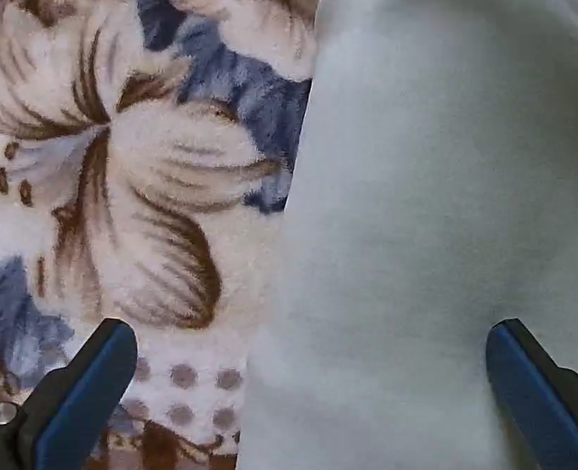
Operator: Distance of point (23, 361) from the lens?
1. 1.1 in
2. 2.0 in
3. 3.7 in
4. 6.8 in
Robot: 4
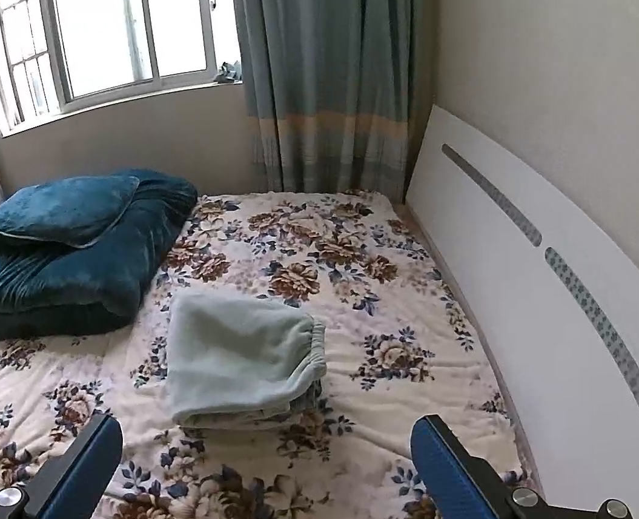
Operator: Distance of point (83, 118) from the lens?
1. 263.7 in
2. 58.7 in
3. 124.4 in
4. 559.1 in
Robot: 2
